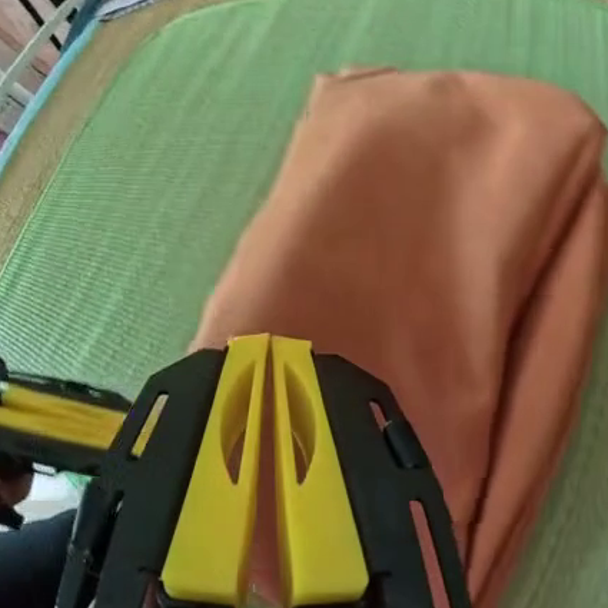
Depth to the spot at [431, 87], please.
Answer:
The spot at [431, 87] has a depth from the camera of 12.1 in.
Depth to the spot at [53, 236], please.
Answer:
The spot at [53, 236] has a depth from the camera of 21.8 in.
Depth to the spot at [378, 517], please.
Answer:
The spot at [378, 517] has a depth from the camera of 2.7 in.
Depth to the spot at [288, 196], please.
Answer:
The spot at [288, 196] has a depth from the camera of 11.8 in.
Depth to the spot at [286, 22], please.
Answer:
The spot at [286, 22] has a depth from the camera of 20.9 in.
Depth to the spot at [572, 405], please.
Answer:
The spot at [572, 405] has a depth from the camera of 8.6 in.
